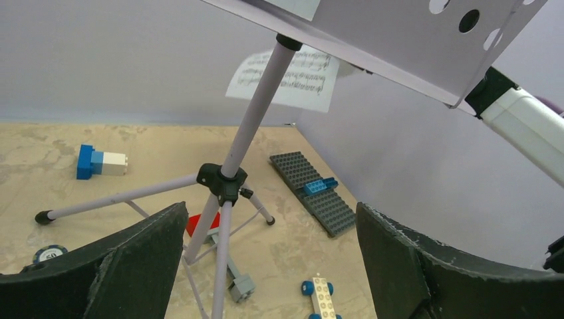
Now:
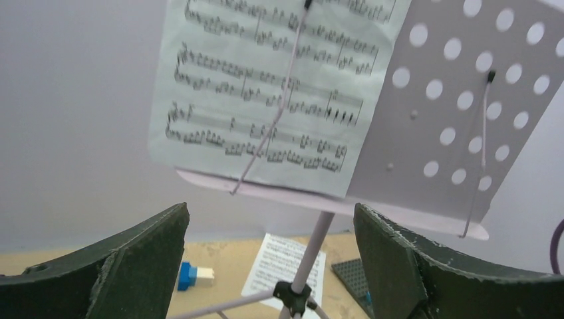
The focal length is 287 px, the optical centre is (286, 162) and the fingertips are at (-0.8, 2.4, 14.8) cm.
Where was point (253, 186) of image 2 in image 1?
out of view
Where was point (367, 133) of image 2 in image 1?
out of view
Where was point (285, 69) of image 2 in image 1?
out of view
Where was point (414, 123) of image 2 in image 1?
out of view
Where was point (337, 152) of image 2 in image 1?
out of view
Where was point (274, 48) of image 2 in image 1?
out of view
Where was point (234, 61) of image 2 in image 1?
out of view
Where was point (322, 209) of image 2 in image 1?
[279, 31]
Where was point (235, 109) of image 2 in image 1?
out of view
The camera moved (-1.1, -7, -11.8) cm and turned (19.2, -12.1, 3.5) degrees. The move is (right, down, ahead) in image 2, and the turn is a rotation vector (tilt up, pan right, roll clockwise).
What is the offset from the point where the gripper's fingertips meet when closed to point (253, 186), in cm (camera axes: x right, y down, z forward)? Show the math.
Same point in image 1: out of view, so can't triangulate
Depth ≈ 29.6 cm
Right of the camera = (x − centre x) × depth / focal length = (253 − 286) × 29.6 / 287 = -3.4 cm
Down from the camera = (y − centre y) × depth / focal length = (186 − 162) × 29.6 / 287 = 2.5 cm
From the fingertips = (right, down, depth) − fingertips = (-3.4, 2.5, 29.6) − (-0.8, 2.4, 14.8) = (-2.6, 0.1, 14.8) cm
Would the fingertips close on that exact spot? no
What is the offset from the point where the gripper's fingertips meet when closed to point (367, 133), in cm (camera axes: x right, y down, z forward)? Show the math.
Same point in image 1: out of view, so can't triangulate
Depth ≈ 30.8 cm
Right of the camera = (x − centre x) × depth / focal length = (367 − 286) × 30.8 / 287 = 8.7 cm
Down from the camera = (y − centre y) × depth / focal length = (133 − 162) × 30.8 / 287 = -3.1 cm
From the fingertips = (right, down, depth) − fingertips = (8.7, -3.1, 30.8) − (-0.8, 2.4, 14.8) = (9.5, -5.5, 16.0) cm
Would the fingertips close on that exact spot? no
